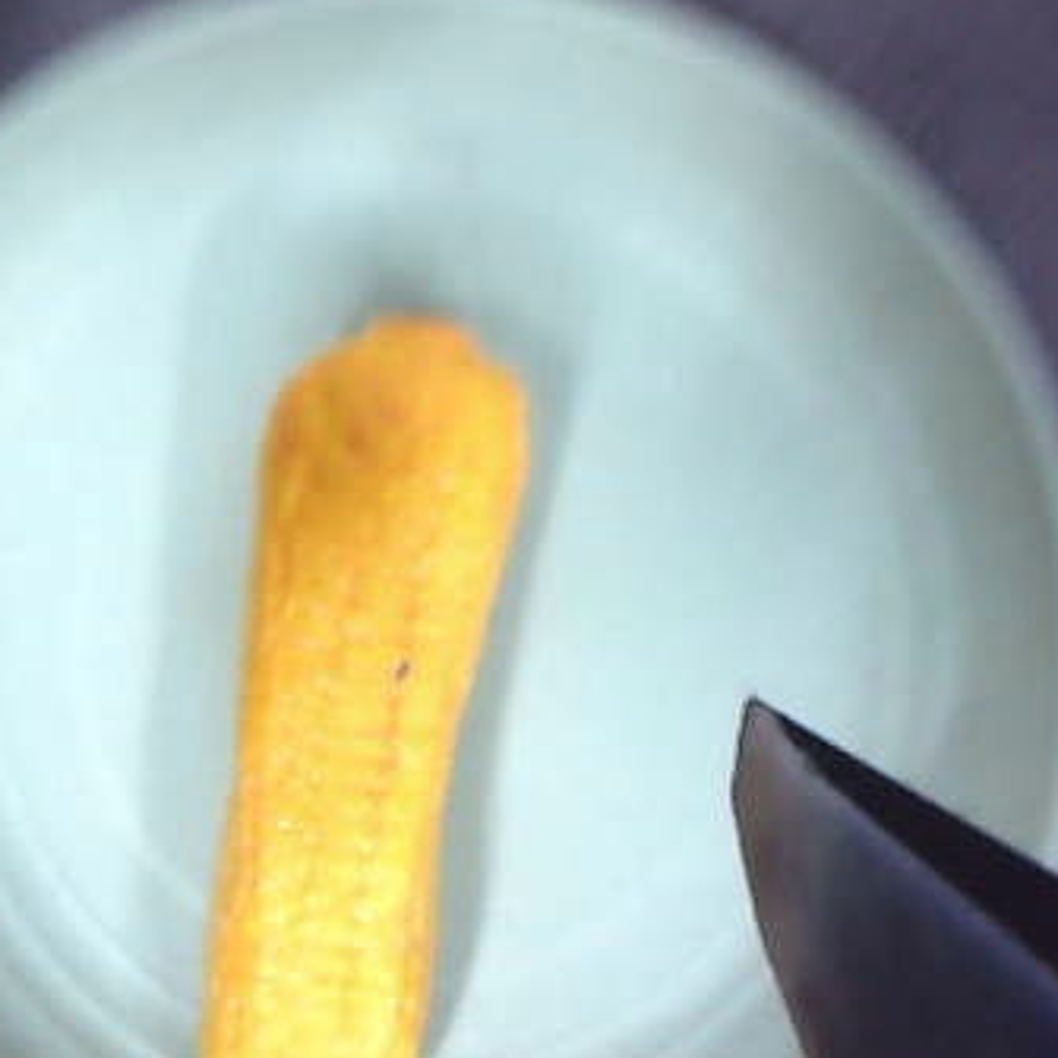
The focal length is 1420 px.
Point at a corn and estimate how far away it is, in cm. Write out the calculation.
Location: (396, 443)
Edges: (237, 758), (448, 780)
Size in pixels = sqrt((448 - 237)**2 + (780 - 758)**2) = 212 px
Real size ~ 3.0 cm
Distance = focal length * real size / size in pixels = 1420 * 3.0 / 212 = 20.1 cm
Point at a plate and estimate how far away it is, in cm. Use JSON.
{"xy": [810, 500], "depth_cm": 23.2}
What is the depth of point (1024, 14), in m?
0.239
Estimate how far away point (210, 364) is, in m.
0.232
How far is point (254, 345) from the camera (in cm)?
23.2
